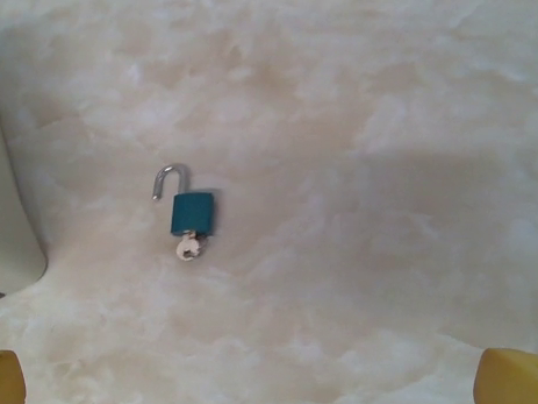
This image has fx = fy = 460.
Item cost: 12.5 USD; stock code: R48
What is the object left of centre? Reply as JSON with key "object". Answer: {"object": "padlock"}
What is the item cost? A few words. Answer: 12.5 USD
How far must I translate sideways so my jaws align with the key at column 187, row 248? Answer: 1.3 inches to the left
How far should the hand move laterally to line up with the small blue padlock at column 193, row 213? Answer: 1.2 inches to the left
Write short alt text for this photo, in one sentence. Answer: An open teal padlock with a key in it lies on a cream marbled surface.
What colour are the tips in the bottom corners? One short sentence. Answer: They are yellow-orange.
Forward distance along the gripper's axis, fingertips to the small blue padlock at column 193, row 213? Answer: 6.7 inches
